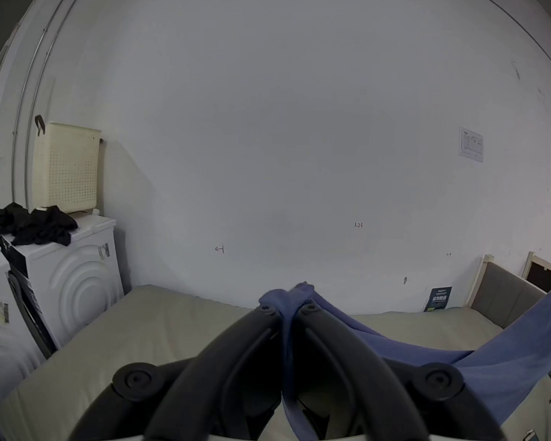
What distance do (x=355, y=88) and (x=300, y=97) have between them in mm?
267

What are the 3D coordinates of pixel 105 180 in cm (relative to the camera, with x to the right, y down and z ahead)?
(-104.9, -21.8, 100.0)

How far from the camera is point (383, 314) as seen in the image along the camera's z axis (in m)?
0.973

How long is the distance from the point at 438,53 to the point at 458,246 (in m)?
1.126

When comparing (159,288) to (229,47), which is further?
(159,288)

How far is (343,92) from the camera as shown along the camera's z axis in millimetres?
791

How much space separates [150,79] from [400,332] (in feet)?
6.085

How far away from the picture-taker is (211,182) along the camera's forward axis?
3.084ft

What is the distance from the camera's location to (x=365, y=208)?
35.41 inches

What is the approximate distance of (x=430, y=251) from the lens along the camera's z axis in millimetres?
912

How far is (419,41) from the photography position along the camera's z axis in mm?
657

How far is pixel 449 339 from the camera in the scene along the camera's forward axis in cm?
66.6

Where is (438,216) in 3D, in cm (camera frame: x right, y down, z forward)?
(84.7, -0.4, 86.9)

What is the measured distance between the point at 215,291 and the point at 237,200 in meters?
0.513

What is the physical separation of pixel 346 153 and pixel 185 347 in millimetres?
1031

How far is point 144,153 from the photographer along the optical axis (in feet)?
3.087

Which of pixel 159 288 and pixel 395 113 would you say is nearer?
pixel 395 113

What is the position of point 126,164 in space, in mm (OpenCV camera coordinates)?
(-853, -300, 964)

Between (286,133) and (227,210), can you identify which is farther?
(227,210)

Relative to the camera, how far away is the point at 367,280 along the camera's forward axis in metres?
0.973

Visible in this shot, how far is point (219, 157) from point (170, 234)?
0.482 m
